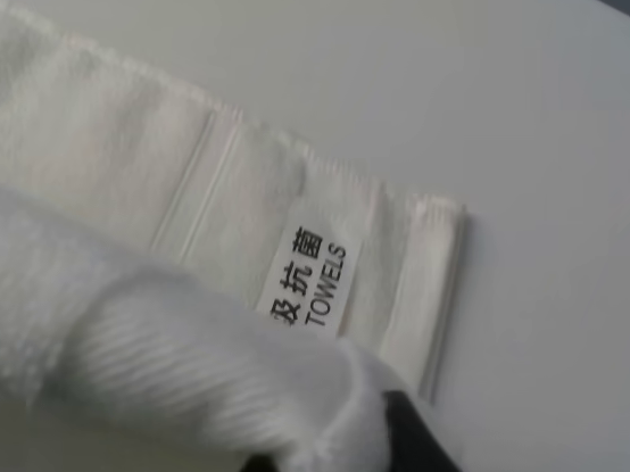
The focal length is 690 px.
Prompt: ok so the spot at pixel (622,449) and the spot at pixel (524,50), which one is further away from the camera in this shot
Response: the spot at pixel (524,50)

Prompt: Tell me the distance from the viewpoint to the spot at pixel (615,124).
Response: 32.4 centimeters

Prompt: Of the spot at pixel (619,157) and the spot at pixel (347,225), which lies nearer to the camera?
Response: the spot at pixel (347,225)

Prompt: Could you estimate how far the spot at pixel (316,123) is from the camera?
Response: 27.9 centimeters

